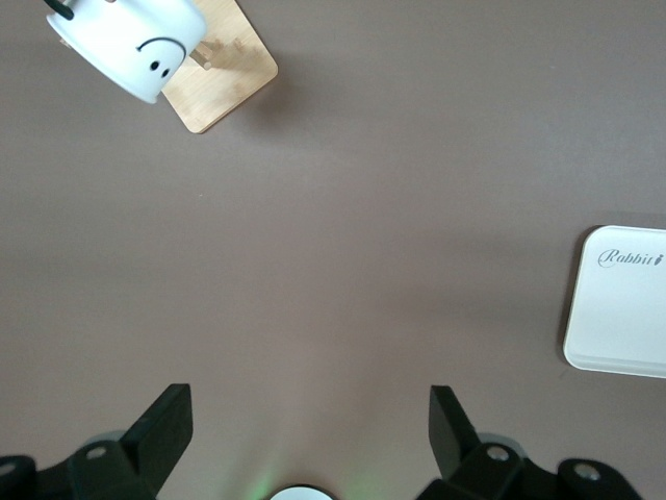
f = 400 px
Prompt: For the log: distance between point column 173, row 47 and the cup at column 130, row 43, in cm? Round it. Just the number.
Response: 3

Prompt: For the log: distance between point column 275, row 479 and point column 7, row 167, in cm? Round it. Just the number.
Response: 68

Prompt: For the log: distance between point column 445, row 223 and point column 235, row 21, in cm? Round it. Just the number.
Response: 41

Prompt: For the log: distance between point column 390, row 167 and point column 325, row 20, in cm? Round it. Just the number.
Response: 22

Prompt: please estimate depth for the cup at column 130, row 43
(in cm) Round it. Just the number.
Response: 31

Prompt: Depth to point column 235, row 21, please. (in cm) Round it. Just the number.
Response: 56

